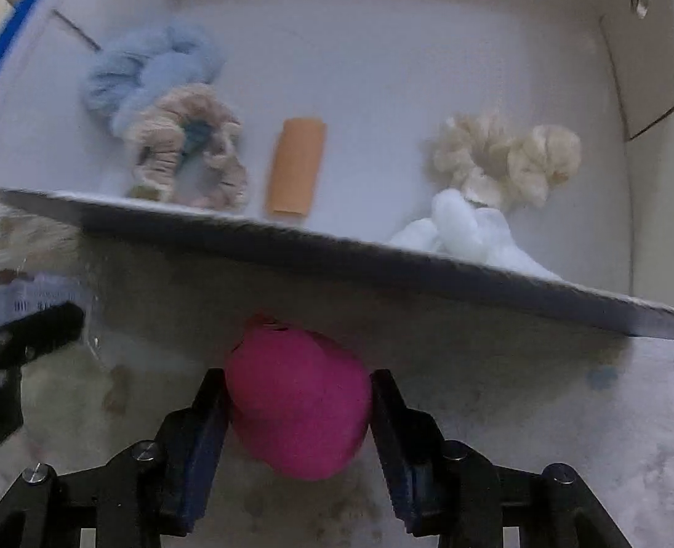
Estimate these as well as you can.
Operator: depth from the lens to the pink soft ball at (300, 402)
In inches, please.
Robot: The estimated depth of the pink soft ball at (300, 402) from the camera is 3.8 inches.
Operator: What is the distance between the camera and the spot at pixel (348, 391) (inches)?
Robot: The range from the camera to the spot at pixel (348, 391) is 4.2 inches.
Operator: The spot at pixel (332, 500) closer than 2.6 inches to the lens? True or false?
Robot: False.
